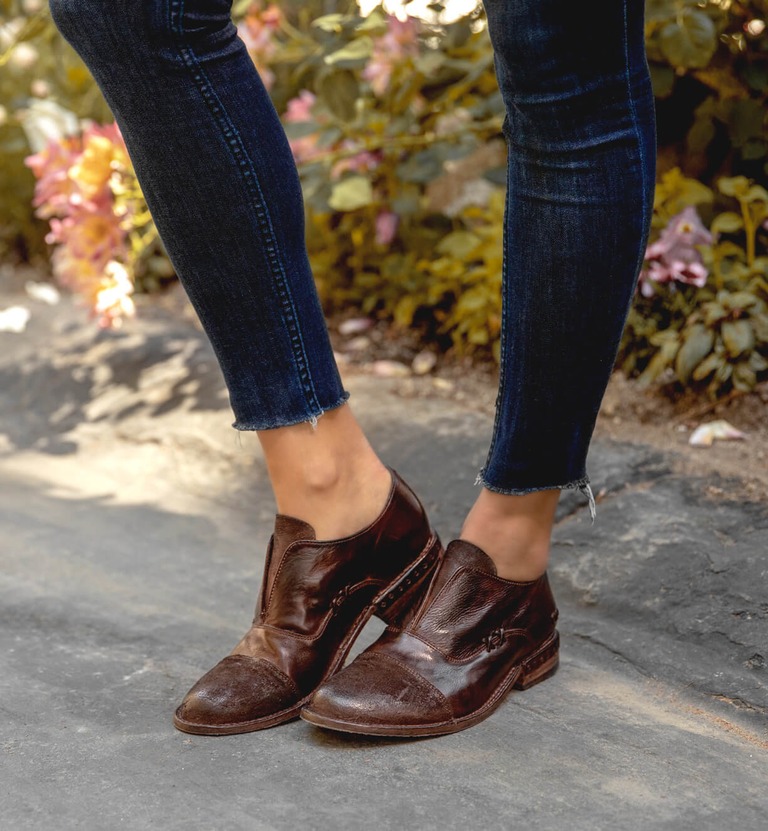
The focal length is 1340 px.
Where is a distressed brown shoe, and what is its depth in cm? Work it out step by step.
Position in the image: (313, 615)
Endpoints: (196, 732), (420, 502)
Size in the image = √((420 - 196)² + (732 - 502)²) = 321 px
True size ≈ 23.4 cm
Depth = focal length · true size / size in the image = 1340 · 23.4 / 321 = 97.7 cm
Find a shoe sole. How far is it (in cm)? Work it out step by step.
Position in the image: (377, 606)
Endpoints: (193, 733), (442, 553)
Size in the image = √((442 - 193)² + (733 - 553)²) = 307 px
True size ≈ 23.5 cm
Depth = focal length · true size / size in the image = 1340 · 23.5 / 307 = 102.6 cm
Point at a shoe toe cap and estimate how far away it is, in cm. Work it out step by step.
Position in the image: (380, 695)
Endpoints: (315, 692), (446, 700)
Size in the image = √((446 - 315)² + (700 - 692)²) = 131 px
True size ≈ 9.2 cm
Depth = focal length · true size / size in the image = 1340 · 9.2 / 131 = 94.1 cm
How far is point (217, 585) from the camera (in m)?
1.279
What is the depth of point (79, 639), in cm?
111.2
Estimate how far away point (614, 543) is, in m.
1.226
